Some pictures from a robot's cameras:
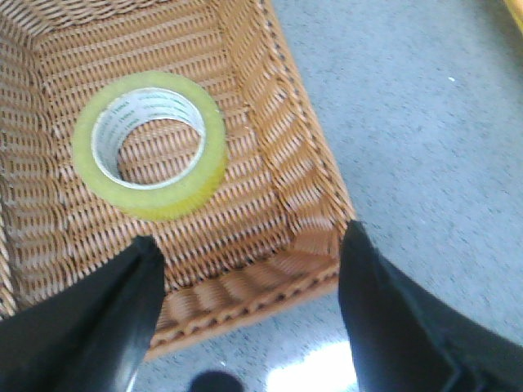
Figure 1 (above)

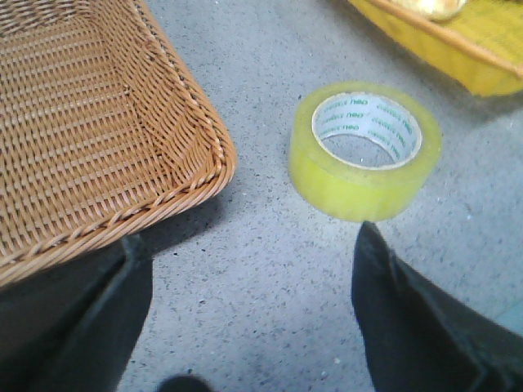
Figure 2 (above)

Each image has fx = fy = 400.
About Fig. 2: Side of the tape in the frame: right.
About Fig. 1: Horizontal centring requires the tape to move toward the right.
